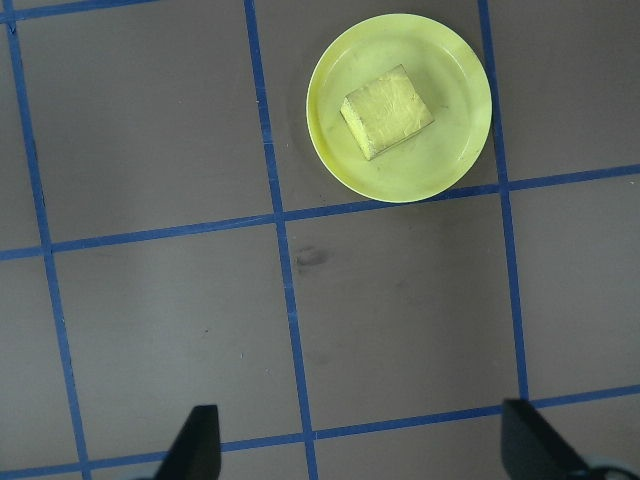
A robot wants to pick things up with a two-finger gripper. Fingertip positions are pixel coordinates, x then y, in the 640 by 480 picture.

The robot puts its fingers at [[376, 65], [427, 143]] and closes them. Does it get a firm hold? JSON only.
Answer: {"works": true}

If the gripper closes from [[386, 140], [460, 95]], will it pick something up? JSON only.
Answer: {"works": false, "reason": "finger_hits_object"}

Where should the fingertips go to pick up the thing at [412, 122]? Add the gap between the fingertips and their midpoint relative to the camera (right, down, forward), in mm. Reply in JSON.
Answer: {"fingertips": [[346, 136], [422, 93]], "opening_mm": 82, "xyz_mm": [57, -118, 439]}

